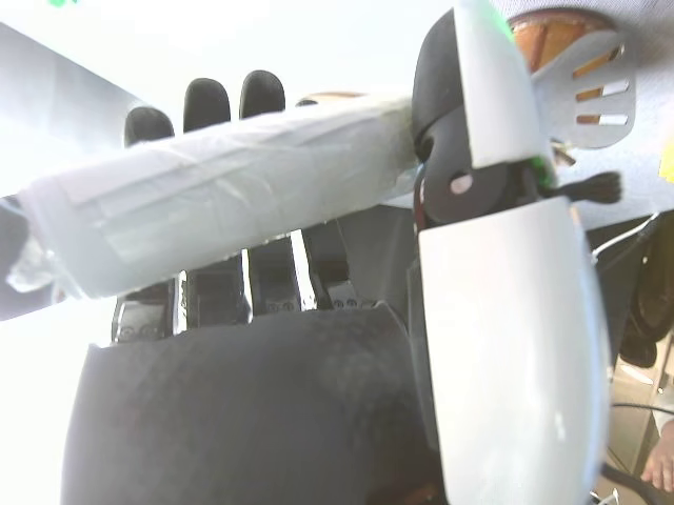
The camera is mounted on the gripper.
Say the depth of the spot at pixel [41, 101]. It's roughly 337 millimetres from the lens.
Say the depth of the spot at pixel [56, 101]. It's roughly 347 millimetres from the lens.
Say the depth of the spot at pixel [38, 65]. It's roughly 326 millimetres from the lens.
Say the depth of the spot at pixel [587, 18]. It's roughly 148 millimetres from the lens.
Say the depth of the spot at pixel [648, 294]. It's roughly 934 millimetres from the lens.
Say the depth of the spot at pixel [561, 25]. It's roughly 154 millimetres from the lens.
